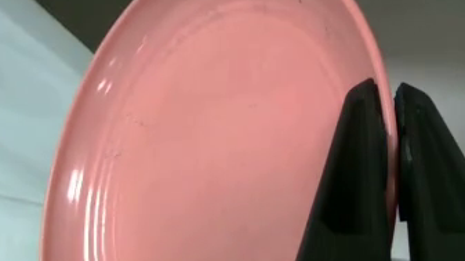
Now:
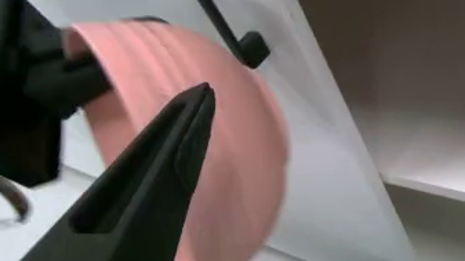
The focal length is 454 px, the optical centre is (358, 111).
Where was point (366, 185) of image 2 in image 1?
hidden
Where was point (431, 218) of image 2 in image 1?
hidden
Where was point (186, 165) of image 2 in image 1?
on the gripper
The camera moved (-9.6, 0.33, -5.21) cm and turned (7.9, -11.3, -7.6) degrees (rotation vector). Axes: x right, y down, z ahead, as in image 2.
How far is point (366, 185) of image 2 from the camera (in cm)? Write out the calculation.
Same point in image 1: hidden, so can't triangulate
Depth ~ 42.3 cm
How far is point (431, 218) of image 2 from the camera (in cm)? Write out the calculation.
Same point in image 1: hidden, so can't triangulate
Depth ~ 68.7 cm
